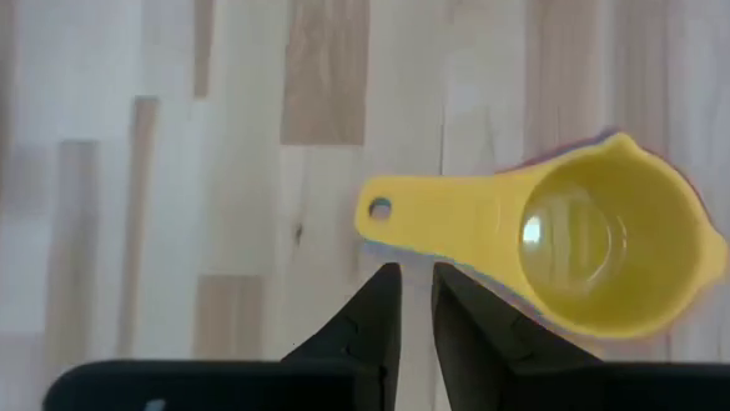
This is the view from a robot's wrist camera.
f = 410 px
What's the depth to the yellow handle located at (x=424, y=216)? Answer in a sentence. -> The depth at the yellow handle located at (x=424, y=216) is 18.3 cm.
Please compare the surface at (x=645, y=281) and the surface at (x=285, y=206) and say which is nearer to the camera. Answer in a sentence. -> Of the surface at (x=645, y=281) and the surface at (x=285, y=206), the lower depth value goes to the surface at (x=645, y=281).
Give the depth of the surface at (x=120, y=242) relative to the camera. Answer in a sentence. -> The surface at (x=120, y=242) appears at a camera distance of 23.1 cm.
Depth estimate for the surface at (x=184, y=123), please. Answer in a sentence. -> Looking through the camera, the surface at (x=184, y=123) is about 23.4 cm away.
Need depth of the surface at (x=683, y=26) from the camera. Answer in a sentence. -> Relative to the camera, the surface at (x=683, y=26) sits at a depth of 21.8 cm.
